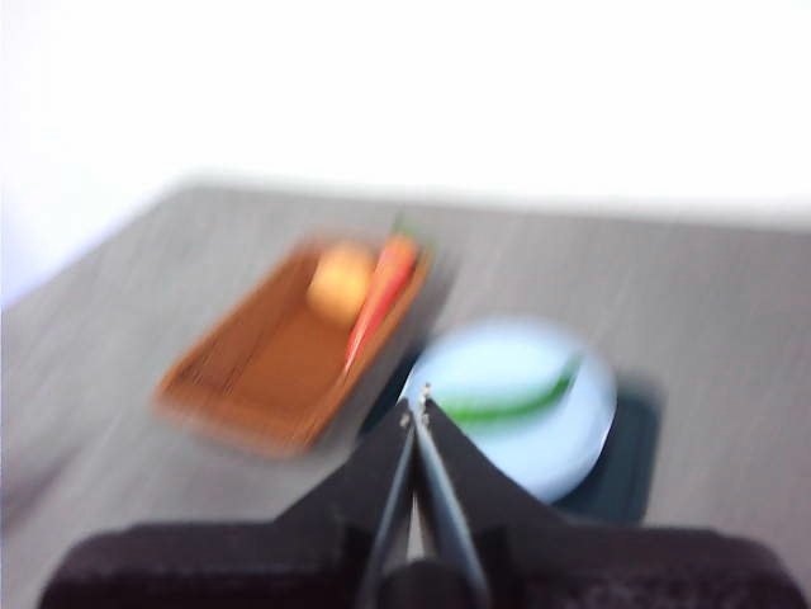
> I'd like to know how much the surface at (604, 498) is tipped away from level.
approximately 2°
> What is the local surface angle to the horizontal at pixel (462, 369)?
approximately 28°
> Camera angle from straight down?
approximately 51°
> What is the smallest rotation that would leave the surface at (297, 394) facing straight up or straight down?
approximately 1°
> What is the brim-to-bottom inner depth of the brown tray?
approximately 0.053 m
